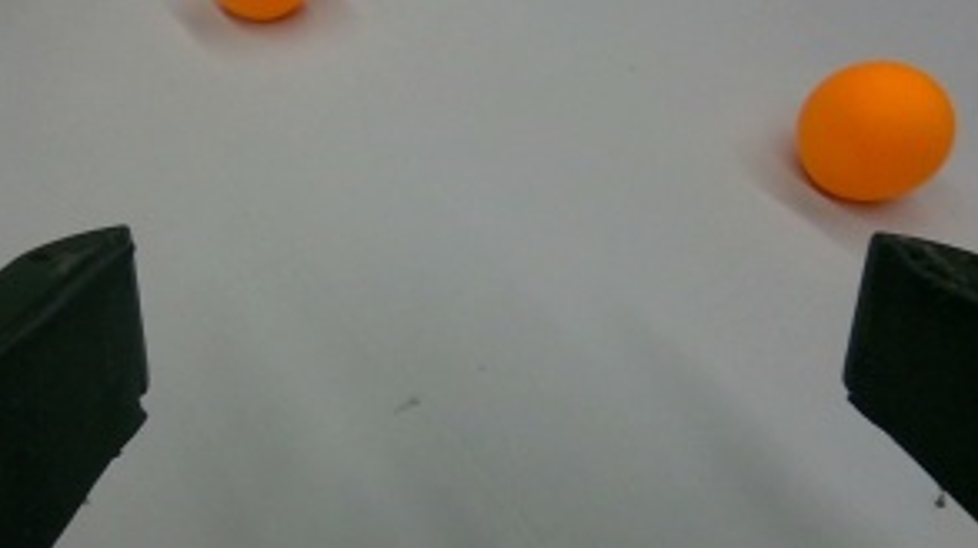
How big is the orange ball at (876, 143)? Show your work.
Physical size: about 3.9 cm
Edges: (876, 61), (876, 198)
Apparent size = 198 - 61 = 137 px
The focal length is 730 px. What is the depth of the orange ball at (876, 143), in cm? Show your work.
Depth = focal length * physical size / apparent size = 730 * 3.9 / 137 = 20.8 cm
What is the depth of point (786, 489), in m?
0.15
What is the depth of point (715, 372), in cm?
17.3
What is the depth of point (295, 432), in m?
0.15
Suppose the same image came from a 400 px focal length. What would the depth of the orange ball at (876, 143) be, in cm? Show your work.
Depth = focal length * physical size / apparent size = 400 * 3.9 / 137 = 11.4 cm
